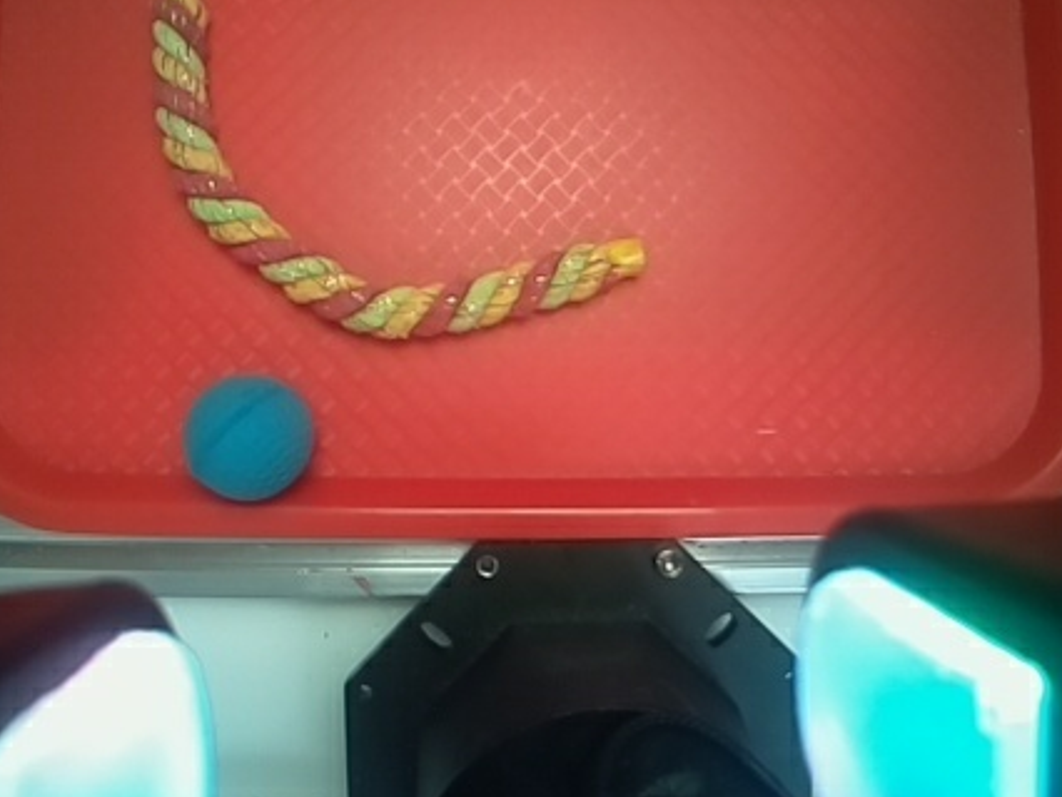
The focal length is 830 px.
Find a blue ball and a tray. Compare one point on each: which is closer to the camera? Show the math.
Blue ball: pixel (250, 439), depth ≈ 24.5 cm
Tray: pixel (502, 491), depth ≈ 27.4 cm
Compare the depths: 24.5 < 27.4
Closer to the camera: blue ball
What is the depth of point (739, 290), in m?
0.28
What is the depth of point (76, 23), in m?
0.28
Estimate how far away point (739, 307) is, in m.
0.28
